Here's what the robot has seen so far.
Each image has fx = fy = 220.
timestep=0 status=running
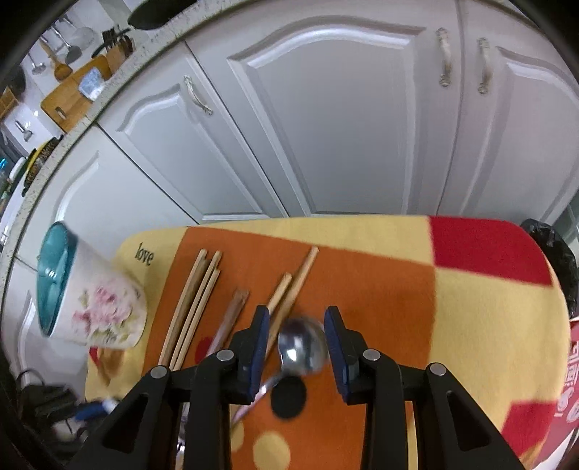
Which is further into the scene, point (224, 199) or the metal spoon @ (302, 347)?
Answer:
point (224, 199)
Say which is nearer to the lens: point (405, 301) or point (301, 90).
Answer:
point (405, 301)
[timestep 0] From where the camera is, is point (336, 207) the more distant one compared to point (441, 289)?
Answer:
yes
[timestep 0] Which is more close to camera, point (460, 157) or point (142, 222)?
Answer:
point (460, 157)
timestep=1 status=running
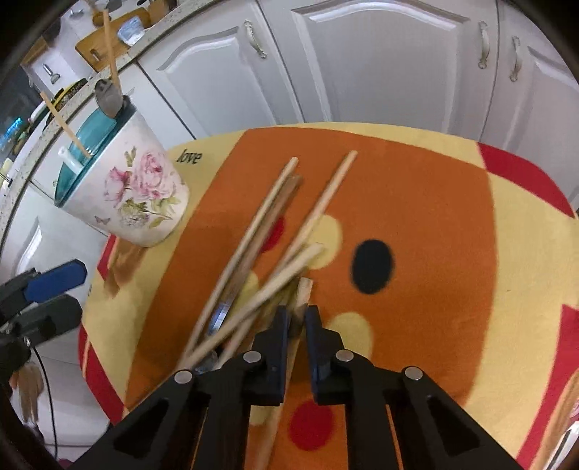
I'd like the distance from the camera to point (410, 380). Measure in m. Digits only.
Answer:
0.062
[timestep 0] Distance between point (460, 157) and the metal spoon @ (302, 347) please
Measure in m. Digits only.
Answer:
0.468
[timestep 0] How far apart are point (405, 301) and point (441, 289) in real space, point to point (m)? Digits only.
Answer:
0.030
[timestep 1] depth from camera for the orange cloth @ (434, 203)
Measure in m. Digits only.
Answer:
0.135
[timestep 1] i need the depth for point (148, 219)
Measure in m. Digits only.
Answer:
0.176
